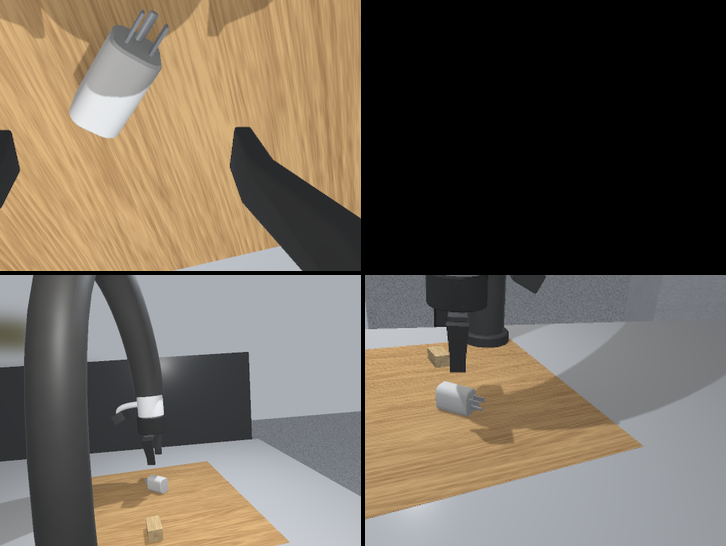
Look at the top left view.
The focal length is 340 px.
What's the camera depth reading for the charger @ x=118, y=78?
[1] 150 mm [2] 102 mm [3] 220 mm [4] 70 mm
[1]
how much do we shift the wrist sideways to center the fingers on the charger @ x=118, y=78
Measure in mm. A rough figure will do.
5 mm to the left
